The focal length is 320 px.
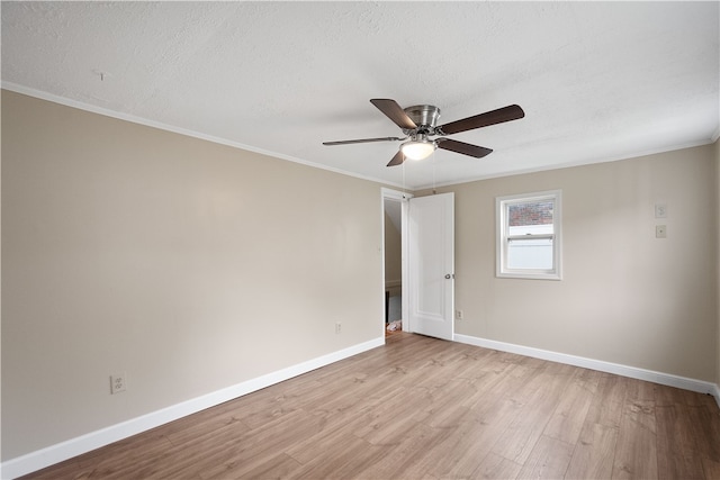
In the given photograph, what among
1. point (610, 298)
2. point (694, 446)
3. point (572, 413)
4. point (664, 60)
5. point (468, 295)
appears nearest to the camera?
point (664, 60)

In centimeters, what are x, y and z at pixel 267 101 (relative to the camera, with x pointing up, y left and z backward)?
(92, 62, -213)

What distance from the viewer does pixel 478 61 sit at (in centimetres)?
167

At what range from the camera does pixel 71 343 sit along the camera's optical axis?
210 centimetres

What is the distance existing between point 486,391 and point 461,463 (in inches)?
45.2

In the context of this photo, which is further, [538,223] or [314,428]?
[538,223]

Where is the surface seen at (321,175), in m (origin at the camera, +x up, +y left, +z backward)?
(0.75, 0.45, -3.73)

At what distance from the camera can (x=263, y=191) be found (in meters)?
3.17

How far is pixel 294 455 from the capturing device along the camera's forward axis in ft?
6.94

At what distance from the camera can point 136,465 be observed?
201 cm

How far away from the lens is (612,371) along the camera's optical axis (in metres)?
3.42

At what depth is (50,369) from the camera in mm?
2016

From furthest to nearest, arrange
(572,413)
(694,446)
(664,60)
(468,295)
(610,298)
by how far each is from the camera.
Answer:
(468,295)
(610,298)
(572,413)
(694,446)
(664,60)

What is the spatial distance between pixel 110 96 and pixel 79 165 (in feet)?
1.71

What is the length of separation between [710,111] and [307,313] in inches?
148

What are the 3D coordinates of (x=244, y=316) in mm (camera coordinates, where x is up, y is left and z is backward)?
(-715, 1078, -2990)

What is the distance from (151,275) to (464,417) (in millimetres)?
2698

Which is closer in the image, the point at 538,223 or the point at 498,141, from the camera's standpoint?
the point at 498,141

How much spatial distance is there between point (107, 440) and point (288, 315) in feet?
5.34

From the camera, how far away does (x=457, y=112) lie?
229 centimetres

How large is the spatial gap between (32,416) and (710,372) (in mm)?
5311

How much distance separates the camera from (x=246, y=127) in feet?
8.50

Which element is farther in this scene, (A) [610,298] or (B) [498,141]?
(A) [610,298]
